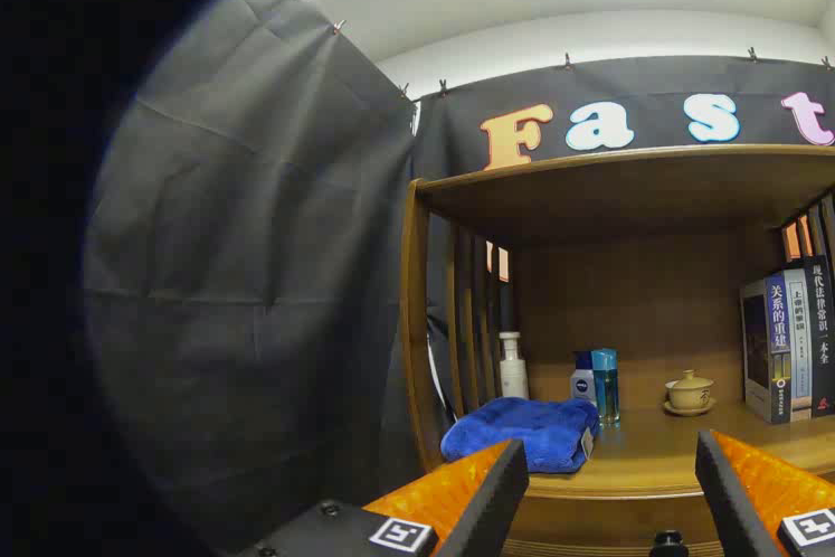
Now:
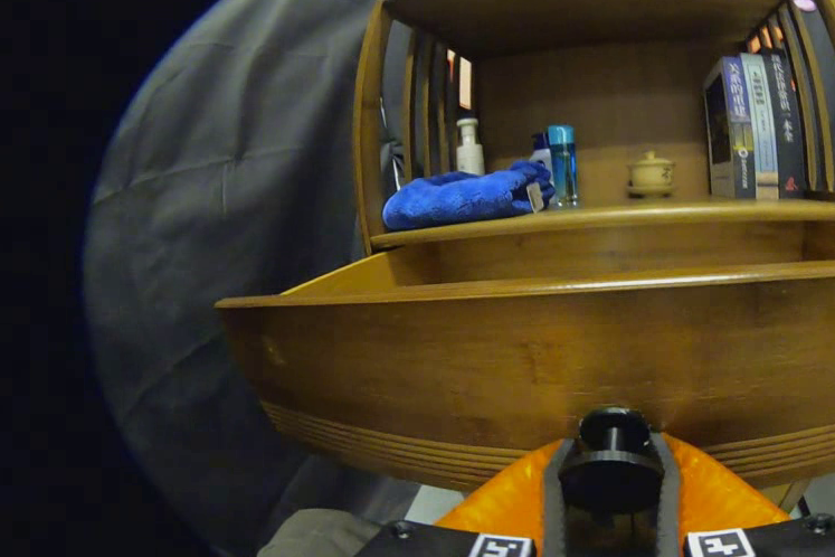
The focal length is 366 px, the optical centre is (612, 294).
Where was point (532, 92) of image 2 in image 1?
[570, 289]
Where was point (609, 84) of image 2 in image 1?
[647, 287]
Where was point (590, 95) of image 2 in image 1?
[627, 294]
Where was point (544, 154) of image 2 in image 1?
[587, 376]
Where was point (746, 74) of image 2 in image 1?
[788, 296]
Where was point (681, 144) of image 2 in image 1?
[717, 353]
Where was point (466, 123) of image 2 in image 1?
[509, 337]
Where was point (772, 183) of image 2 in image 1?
[806, 406]
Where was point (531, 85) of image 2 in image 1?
[569, 284]
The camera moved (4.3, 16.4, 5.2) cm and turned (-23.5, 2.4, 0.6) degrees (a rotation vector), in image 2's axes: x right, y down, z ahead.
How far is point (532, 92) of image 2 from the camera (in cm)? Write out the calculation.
Match in image 1: (570, 289)
Lens distortion: too large to triangulate
Estimated depth ≈ 60.9 cm
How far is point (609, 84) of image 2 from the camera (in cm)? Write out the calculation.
Match in image 1: (647, 287)
Lens distortion: too large to triangulate
Estimated depth ≈ 59.7 cm
